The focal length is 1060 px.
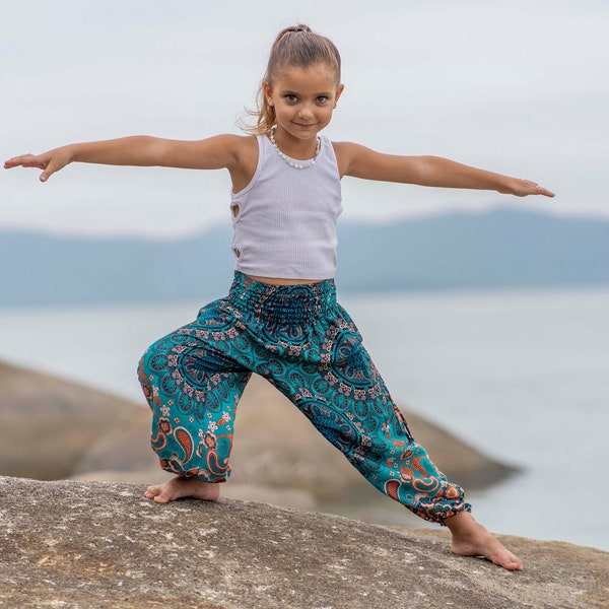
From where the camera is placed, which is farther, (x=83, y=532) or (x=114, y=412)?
(x=114, y=412)

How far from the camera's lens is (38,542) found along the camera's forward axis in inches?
129

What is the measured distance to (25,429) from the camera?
10859 mm

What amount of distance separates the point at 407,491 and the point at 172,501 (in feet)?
2.84

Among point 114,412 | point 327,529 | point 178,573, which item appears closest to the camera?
point 178,573

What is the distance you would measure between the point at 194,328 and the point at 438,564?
47.2 inches

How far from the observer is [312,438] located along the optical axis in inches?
376

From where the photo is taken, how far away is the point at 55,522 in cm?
340

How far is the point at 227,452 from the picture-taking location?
3.68 m

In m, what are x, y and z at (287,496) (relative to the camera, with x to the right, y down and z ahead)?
(-0.14, 1.55, 8.58)

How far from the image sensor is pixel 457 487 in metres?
3.98

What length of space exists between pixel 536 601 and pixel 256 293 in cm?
144

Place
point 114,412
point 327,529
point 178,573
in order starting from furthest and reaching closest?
1. point 114,412
2. point 327,529
3. point 178,573

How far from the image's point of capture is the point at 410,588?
134 inches

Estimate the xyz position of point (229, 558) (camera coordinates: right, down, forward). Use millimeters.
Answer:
(-234, 798, 3332)

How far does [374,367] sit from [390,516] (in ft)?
16.2

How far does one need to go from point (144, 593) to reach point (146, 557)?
0.78 feet

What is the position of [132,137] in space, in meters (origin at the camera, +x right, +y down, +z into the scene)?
(-0.58, -0.56, 3.57)

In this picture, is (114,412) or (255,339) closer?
(255,339)

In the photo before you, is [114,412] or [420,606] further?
[114,412]

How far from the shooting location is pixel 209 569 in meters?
3.24

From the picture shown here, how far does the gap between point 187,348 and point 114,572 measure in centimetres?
84

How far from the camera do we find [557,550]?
4609mm
